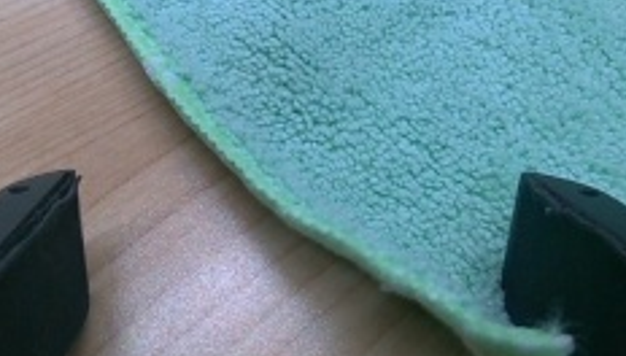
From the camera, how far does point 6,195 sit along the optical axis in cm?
7.9

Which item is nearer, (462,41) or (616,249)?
(616,249)

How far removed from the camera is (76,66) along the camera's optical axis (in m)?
0.12

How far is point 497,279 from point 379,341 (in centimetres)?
2.2

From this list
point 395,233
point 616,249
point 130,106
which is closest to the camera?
point 616,249

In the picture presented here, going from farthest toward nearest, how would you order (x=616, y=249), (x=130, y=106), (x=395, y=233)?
(x=130, y=106) → (x=395, y=233) → (x=616, y=249)

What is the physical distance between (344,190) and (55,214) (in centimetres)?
4.7

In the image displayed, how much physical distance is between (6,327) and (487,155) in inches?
3.25

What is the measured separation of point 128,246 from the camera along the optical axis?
10.4cm

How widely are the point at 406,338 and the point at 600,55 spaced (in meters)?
0.07

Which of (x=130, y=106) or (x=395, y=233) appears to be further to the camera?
(x=130, y=106)

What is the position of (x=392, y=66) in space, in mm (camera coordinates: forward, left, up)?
(118, -15, 22)

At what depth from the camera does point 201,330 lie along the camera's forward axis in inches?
3.86

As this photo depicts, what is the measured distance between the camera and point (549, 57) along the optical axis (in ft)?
0.41

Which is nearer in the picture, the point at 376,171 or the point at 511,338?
the point at 511,338

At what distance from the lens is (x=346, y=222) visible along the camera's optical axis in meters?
0.10

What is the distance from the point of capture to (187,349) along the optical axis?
9.6cm

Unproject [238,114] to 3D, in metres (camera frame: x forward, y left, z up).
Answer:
(0.107, 0.014, 0.011)

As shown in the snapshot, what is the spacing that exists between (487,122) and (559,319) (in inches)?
1.64

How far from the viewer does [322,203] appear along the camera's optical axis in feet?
0.33

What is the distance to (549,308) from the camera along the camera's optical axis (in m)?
0.09

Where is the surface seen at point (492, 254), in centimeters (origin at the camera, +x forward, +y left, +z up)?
(9.9, -2.9, -1.3)

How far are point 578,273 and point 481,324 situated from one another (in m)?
0.01
